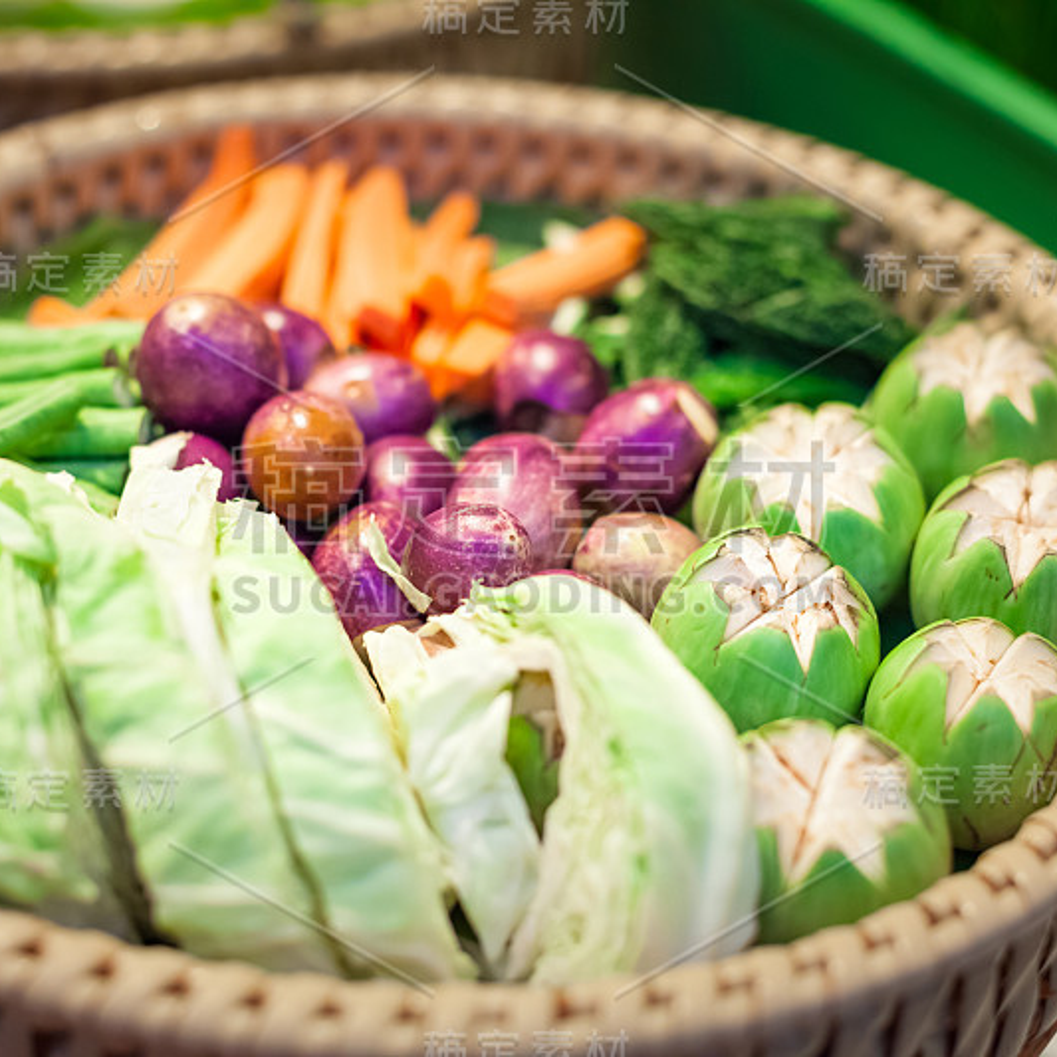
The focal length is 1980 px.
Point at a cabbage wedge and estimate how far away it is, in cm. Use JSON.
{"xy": [159, 718], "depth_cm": 38.8}
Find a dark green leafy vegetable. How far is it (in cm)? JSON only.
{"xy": [750, 302], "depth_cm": 56.0}
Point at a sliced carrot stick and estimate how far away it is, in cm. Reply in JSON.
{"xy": [187, 231], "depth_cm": 59.7}
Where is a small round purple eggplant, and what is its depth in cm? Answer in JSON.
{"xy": [207, 365], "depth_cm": 49.6}
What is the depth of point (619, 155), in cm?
63.0
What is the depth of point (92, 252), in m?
0.603
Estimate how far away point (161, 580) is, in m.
0.401
